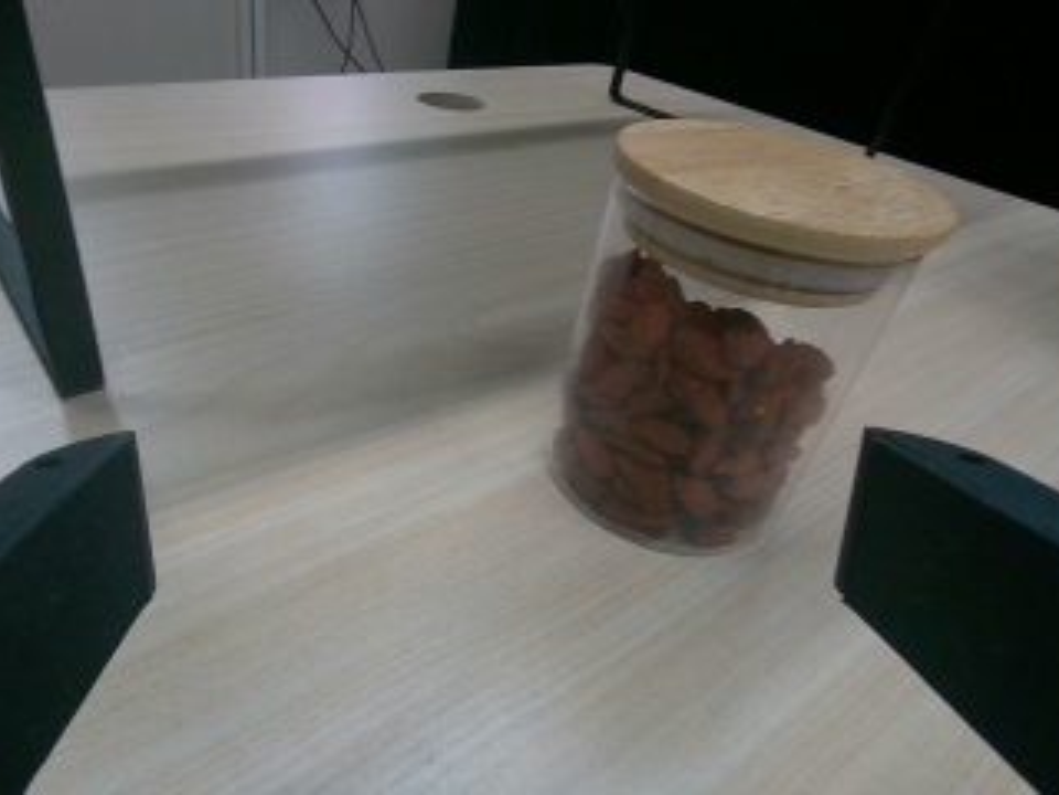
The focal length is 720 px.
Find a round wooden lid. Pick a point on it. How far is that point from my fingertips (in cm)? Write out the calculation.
Where the fingertips would meet: pixel (495, 445), depth ≈ 11.4 cm
Round wooden lid: pixel (792, 193), depth ≈ 16.8 cm
Forward = object depth − fingertip depth = 16.8 − 11.4 = 5.4 cm
Right of the fingertips ≈ 7.4 cm
Down from the fingertips ≈ -5.5 cm
Total distance = √(forward² + right² + down²) = √(5.4² + 7.4² + (-5.5)²) = 10.7 cm
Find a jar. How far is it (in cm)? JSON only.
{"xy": [766, 236], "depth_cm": 15.5}
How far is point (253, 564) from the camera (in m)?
0.190
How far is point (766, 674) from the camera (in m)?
0.180
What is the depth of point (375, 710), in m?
0.161
